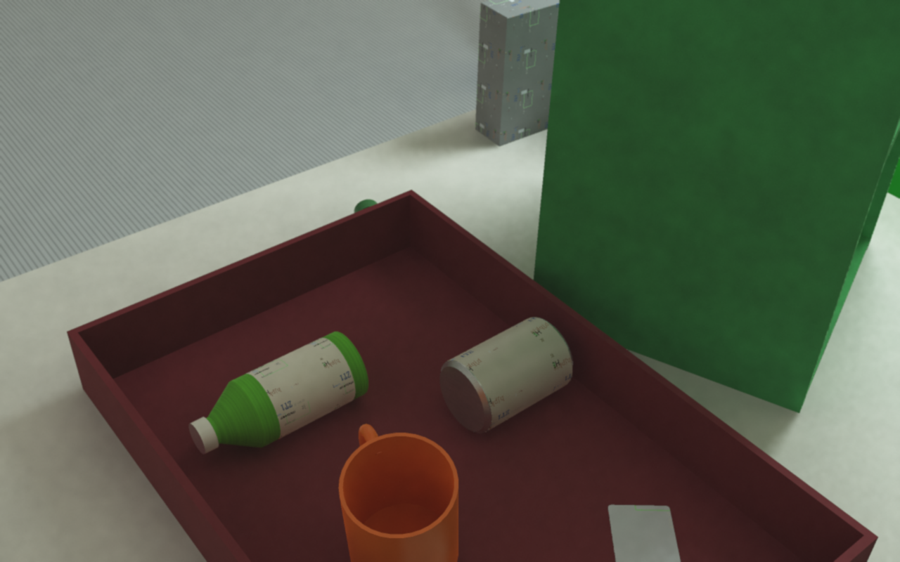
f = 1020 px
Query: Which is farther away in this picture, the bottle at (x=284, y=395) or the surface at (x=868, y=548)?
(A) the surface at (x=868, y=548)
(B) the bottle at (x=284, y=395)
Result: B
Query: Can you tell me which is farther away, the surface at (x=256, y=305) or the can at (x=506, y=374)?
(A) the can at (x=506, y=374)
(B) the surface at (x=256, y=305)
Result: B
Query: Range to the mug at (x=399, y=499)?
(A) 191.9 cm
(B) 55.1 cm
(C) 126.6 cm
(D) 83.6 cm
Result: D
